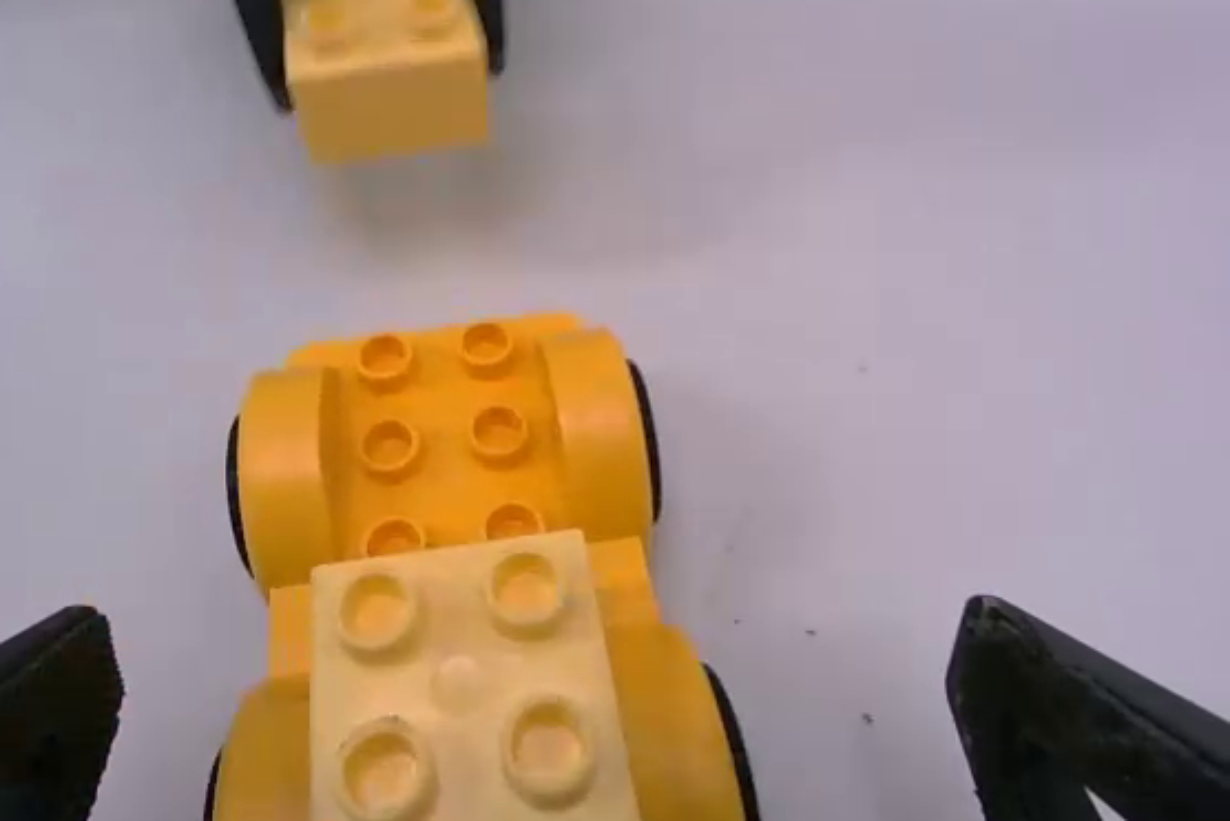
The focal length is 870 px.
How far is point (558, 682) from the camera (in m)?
0.091
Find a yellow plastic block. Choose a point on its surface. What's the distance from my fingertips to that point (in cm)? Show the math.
Where the fingertips would meet: pixel (531, 651), depth: about 9.5 cm
Yellow plastic block: pixel (386, 52), depth: about 14.3 cm
Ahead = object depth - fingertip depth = 14.3 - 9.5 = 4.8 cm
Right of the fingertips: about -2.4 cm
Down from the fingertips: about -8.1 cm
Straight-line distance = sqrt(ahead^2 + right^2 + down^2) = sqrt(4.8^2 + (-2.4)^2 + (-8.1)^2) = 9.7 cm
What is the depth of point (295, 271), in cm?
18.2
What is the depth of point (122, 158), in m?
0.206
